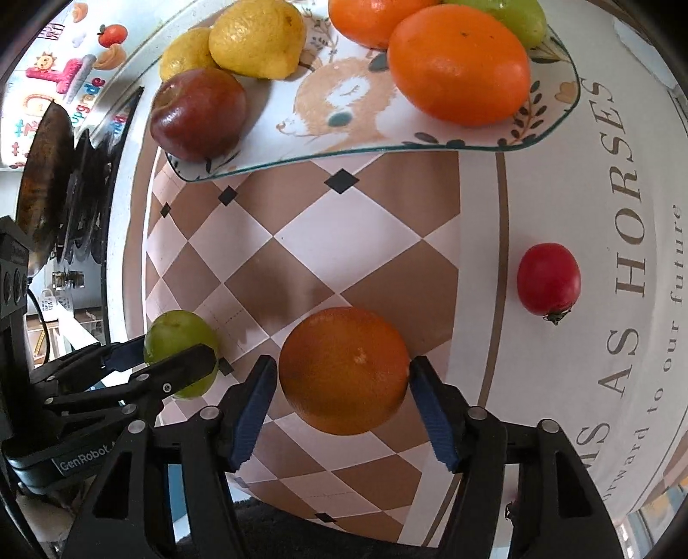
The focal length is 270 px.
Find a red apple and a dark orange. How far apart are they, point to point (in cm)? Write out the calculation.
Red apple: at (197, 113), depth: about 10.4 cm
Dark orange: at (344, 369), depth: about 9.5 cm
Offset in the image plane: about 14.8 cm
Depth offset = 10.4 - 9.5 = 0.9 cm
Distance = sqrt(offset in the image plane^2 + depth offset^2) = sqrt(14.8^2 + 0.9^2) = 14.8 cm
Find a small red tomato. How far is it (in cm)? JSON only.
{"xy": [547, 279], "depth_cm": 8.3}
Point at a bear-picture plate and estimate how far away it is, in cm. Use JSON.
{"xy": [344, 124], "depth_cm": 12.0}
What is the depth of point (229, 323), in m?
0.166
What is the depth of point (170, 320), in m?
0.136
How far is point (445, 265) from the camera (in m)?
0.118
